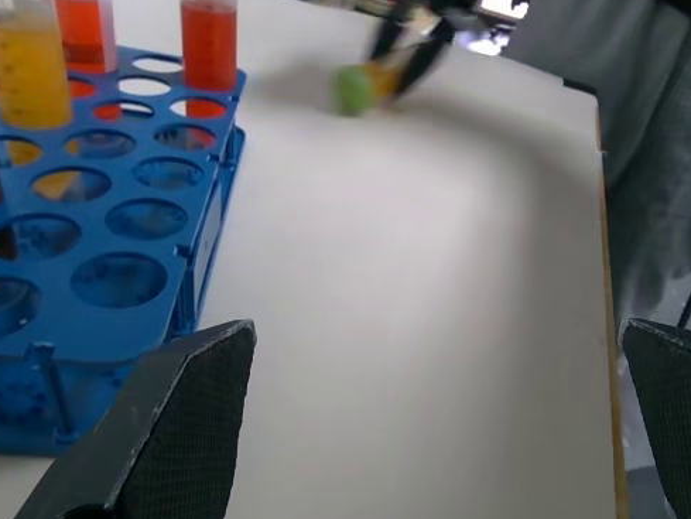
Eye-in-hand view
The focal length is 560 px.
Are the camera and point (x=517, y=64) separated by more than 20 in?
yes

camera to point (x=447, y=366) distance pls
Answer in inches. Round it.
Somewhere near 9 in.

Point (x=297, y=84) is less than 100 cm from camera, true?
yes

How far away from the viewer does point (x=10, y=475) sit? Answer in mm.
Looks like 175 mm.

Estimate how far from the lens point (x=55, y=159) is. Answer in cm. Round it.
Approximately 24 cm.

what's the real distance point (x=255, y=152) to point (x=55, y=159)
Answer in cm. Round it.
I get 14 cm.

